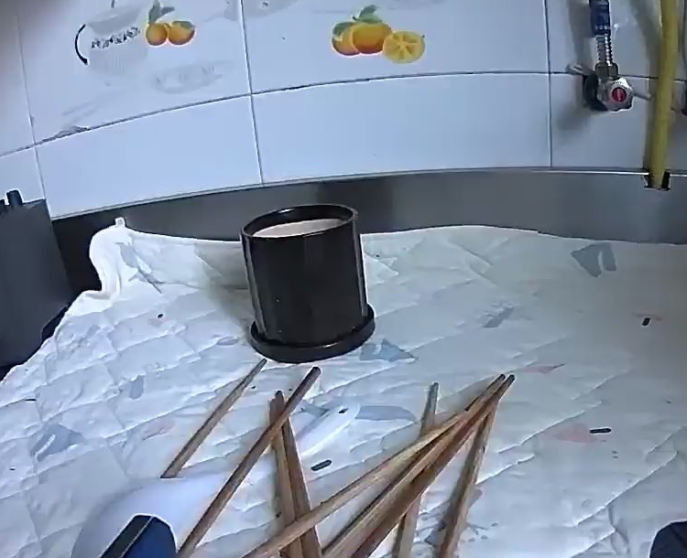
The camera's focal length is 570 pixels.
Input: Distance of pixel x=203, y=287 relative to pixel x=438, y=87, in centimetres? Roughly is fine. Digits only.
Output: 35
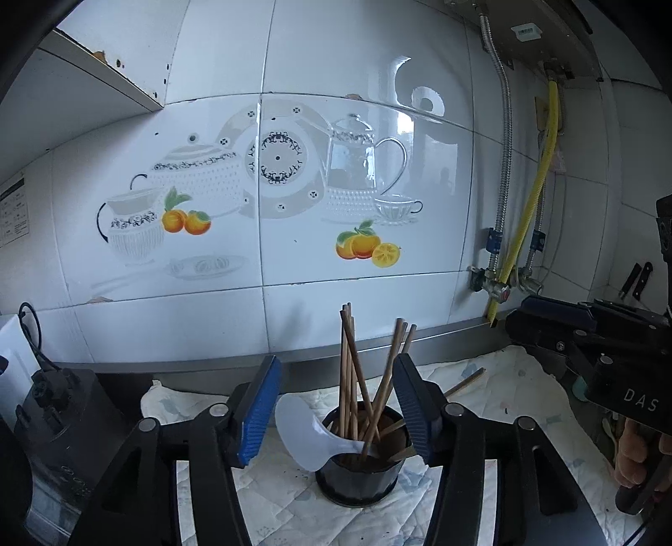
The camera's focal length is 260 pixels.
Input: Distance of pixel x=552, y=343 relative to pixel x=392, y=159, in centimetres? Roughly is fine. Digits only.
Output: 29
